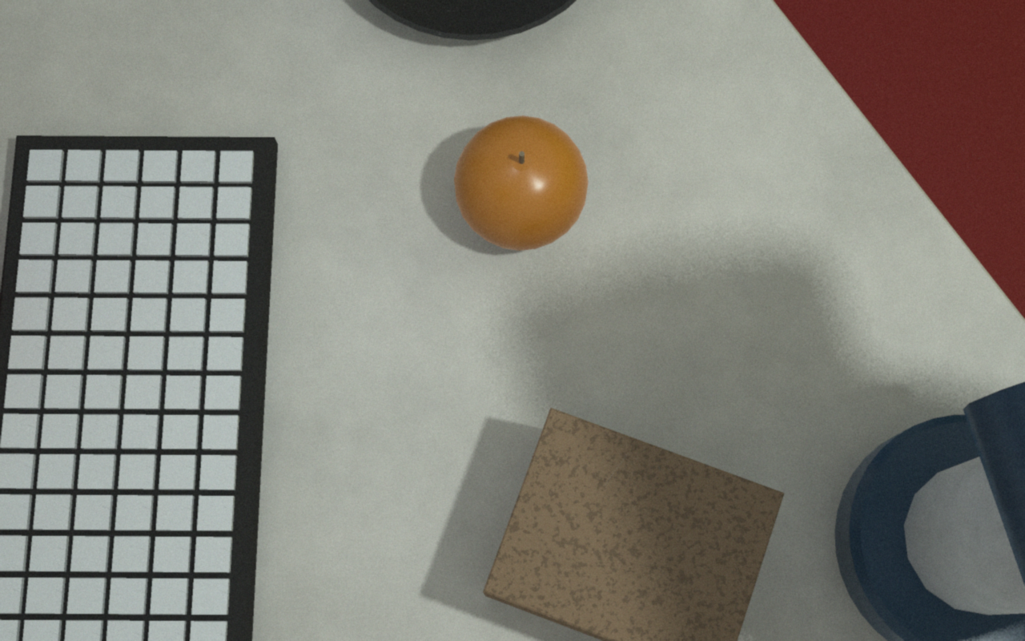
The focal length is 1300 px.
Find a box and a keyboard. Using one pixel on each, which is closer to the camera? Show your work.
Box: at (631, 538), depth ≈ 55.5 cm
Keyboard: at (134, 386), depth ≈ 61.8 cm
Depths: 55.5 < 61.8
Answer: box
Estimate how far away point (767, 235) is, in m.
0.66
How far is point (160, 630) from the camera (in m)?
0.59
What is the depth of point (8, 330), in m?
0.63
